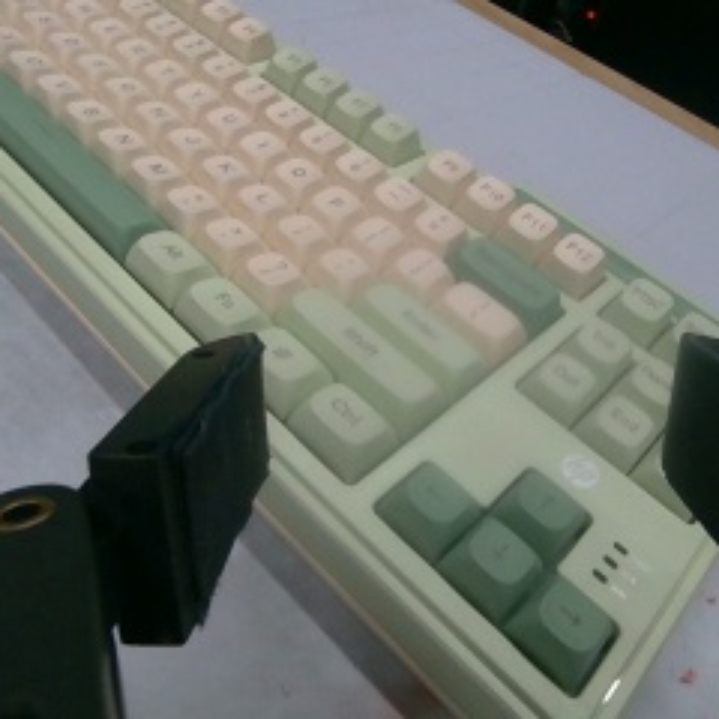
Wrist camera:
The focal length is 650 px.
Please compute the straight-line distance between the Ctrl key at (340, 426) and the keyboard at (223, 199).
About 9.5 cm, straight-line.
With the gripper opened to 3.6 cm, will the Ctrl key at (340, 426) fit between the fingers? Yes or no?
Yes.
Check which of the Ctrl key at (340, 426) and the keyboard at (223, 199) is farther from the camera.
The keyboard, I'd say.
